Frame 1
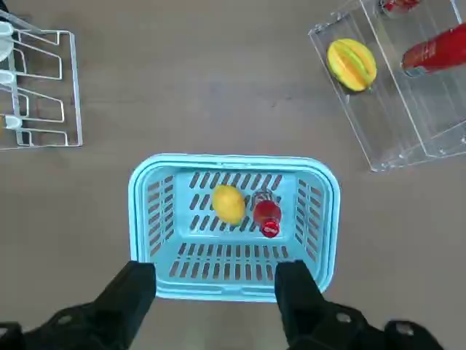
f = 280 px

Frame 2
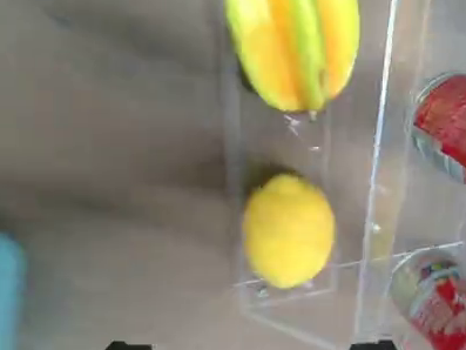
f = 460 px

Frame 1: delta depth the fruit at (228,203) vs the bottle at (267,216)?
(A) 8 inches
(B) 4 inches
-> (B)
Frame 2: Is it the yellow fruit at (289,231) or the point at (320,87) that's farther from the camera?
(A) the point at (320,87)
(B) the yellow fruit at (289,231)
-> (B)
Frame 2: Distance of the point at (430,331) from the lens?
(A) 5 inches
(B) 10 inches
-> (B)
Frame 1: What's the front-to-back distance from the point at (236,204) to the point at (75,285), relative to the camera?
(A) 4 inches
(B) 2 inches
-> (A)
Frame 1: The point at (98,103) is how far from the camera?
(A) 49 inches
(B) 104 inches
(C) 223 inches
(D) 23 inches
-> (D)
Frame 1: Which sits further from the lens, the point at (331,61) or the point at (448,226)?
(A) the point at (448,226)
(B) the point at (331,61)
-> (A)
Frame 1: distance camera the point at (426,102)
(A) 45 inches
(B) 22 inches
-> (B)
